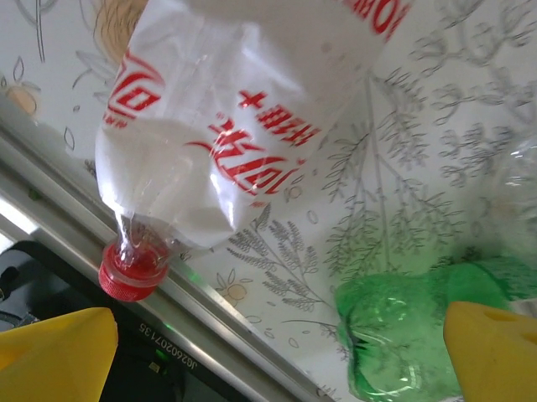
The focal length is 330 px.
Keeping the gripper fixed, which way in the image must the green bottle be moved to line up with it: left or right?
left
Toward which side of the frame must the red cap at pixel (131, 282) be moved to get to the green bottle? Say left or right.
right
